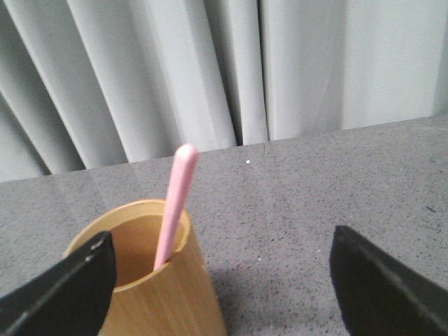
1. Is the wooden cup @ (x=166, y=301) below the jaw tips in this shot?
yes
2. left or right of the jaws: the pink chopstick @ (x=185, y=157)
left
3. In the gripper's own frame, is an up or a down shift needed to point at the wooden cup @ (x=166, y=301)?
down
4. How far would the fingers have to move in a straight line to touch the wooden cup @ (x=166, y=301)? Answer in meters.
around 0.102 meters
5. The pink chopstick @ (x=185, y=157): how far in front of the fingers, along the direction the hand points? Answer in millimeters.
around 26 millimeters
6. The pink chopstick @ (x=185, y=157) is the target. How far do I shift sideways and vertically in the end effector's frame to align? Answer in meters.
0.017 meters left, 0.025 meters up
